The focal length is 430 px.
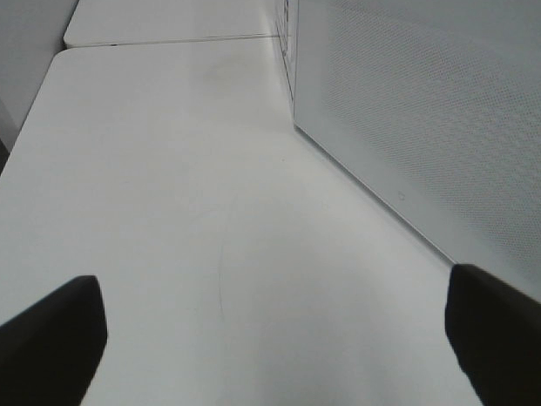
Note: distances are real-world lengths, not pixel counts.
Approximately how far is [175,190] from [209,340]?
0.598ft

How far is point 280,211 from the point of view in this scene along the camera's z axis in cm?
46.0

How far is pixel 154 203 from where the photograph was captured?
472 mm

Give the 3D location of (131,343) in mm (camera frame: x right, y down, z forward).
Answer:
(-117, 117, 368)

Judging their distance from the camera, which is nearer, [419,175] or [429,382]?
[429,382]

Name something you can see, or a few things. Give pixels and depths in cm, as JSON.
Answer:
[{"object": "white perforated panel", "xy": [430, 125], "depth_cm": 36.0}]

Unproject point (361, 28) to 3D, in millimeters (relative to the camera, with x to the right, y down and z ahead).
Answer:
(83, -160, 389)

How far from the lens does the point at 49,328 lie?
0.095 meters

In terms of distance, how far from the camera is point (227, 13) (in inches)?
30.74

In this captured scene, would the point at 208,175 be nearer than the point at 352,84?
No

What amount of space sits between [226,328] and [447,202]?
0.732 feet

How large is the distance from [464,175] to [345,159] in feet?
0.533

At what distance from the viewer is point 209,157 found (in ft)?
1.707

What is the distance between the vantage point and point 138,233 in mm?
445

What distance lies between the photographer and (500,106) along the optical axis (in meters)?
0.298

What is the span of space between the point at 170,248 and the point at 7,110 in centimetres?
32.8

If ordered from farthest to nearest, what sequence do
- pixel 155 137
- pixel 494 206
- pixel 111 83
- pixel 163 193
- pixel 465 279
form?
pixel 111 83
pixel 155 137
pixel 163 193
pixel 494 206
pixel 465 279

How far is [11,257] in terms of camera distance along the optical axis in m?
0.428
